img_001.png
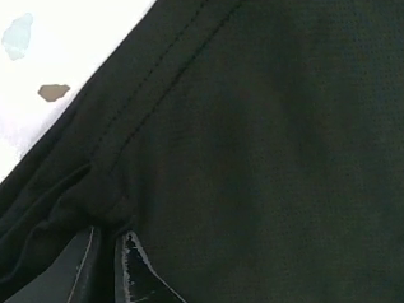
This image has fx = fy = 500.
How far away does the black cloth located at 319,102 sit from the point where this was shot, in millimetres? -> 155 millimetres
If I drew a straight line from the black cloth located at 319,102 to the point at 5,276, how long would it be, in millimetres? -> 108 millimetres
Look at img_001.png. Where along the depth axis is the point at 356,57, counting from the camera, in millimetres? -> 155 millimetres
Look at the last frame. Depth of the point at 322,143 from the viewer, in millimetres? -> 157 millimetres
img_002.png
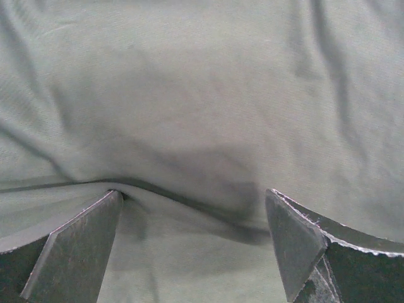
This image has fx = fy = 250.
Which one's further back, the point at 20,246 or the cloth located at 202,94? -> the cloth located at 202,94
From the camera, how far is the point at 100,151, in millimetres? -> 148 millimetres
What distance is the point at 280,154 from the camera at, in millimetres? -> 164 millimetres
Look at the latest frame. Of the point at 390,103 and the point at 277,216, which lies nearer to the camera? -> the point at 277,216
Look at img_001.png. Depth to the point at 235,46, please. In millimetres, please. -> 147 millimetres
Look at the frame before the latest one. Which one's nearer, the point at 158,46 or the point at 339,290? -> the point at 158,46
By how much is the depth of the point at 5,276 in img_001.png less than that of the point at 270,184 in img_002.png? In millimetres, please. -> 24 millimetres
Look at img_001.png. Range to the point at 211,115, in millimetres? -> 149 millimetres
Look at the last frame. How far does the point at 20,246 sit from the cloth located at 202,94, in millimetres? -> 113 millimetres
